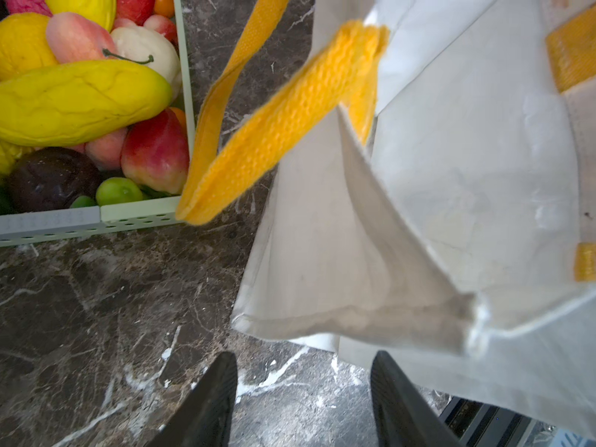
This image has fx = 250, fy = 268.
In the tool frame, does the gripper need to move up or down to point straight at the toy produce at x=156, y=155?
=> up
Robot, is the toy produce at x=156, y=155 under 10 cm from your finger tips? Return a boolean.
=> false
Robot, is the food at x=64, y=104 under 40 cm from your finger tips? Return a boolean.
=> true
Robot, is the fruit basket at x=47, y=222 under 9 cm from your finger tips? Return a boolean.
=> false
